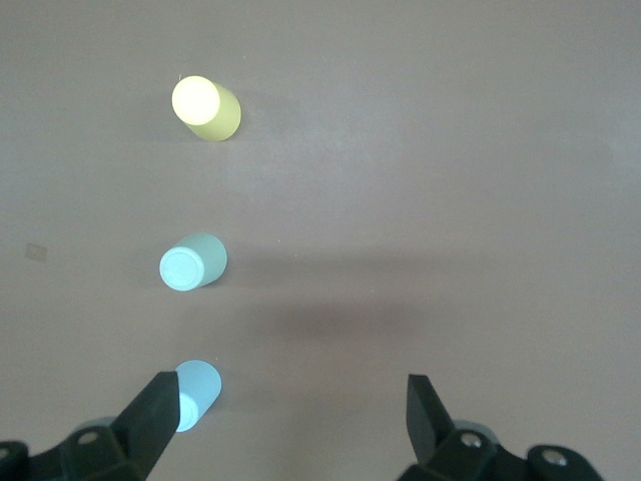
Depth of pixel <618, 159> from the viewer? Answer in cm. 55.0 centimeters
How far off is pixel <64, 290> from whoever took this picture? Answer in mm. 566 millimeters
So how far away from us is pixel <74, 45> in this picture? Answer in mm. 522 millimeters
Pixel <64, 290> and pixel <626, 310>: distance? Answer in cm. 83.9 centimeters
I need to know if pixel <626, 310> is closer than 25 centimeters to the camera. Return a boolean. False
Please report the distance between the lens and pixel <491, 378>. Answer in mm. 591 millimeters
